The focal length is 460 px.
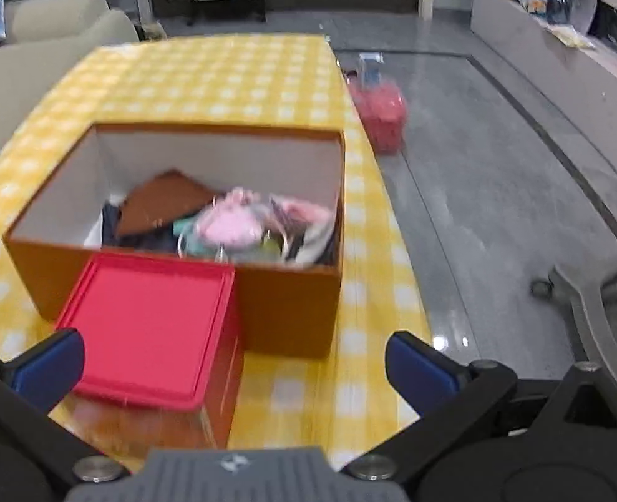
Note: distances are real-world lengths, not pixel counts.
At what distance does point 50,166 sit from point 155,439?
0.495 meters

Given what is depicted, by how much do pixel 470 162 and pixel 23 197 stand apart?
1.232 meters

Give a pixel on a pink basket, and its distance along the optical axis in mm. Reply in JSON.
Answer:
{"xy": [380, 110], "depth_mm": 1282}

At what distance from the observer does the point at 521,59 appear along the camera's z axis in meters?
1.941

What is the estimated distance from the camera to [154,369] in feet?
0.873

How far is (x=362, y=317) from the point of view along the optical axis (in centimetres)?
44.6

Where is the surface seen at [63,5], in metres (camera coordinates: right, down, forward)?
(-0.745, -0.771, 1.165)

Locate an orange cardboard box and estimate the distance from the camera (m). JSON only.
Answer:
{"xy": [294, 308], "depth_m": 0.359}

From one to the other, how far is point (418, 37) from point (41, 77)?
1.949 m

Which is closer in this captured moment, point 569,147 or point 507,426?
point 507,426

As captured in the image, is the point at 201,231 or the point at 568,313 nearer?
the point at 201,231

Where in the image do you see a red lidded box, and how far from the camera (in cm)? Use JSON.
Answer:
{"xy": [147, 323], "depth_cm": 29.2}

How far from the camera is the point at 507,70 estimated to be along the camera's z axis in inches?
77.64

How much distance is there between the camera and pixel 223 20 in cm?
236.8

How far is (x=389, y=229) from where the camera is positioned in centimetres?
54.1

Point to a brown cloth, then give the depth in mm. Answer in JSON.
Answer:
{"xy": [163, 201], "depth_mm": 492}

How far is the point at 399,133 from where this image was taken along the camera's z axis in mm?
1334

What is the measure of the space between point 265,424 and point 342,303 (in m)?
0.146

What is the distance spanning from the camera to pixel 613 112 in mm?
1363

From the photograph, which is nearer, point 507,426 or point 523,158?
point 507,426

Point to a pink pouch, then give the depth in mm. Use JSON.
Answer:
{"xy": [228, 223], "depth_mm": 436}

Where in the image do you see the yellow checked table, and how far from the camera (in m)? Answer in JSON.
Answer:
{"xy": [218, 83], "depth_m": 0.813}

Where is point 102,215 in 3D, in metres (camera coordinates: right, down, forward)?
(-0.242, -0.040, 0.511)
